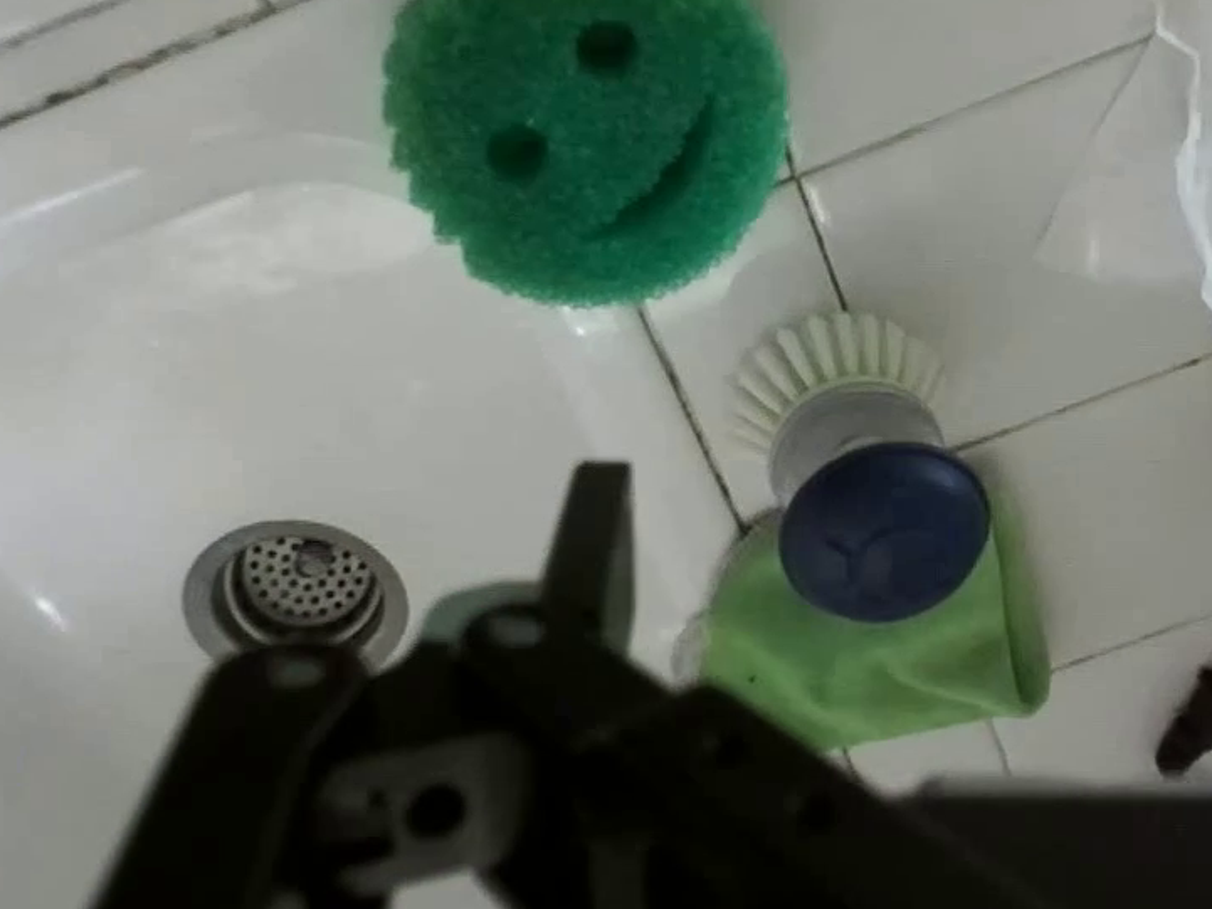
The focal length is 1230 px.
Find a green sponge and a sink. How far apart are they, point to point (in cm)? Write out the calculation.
Green sponge: pixel (594, 115), depth ≈ 29.8 cm
Sink: pixel (73, 469), depth ≈ 59.1 cm
Difference in the image plane ≈ 30.4 cm
Depth difference = 59.1 − 29.8 = 29.3 cm
Total distance = √(difference in the image plane² + depth difference²) = √(30.4² + 29.3²) = 42.2 cm
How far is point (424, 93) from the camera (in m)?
0.288
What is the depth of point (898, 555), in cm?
32.1
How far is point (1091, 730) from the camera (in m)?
0.479
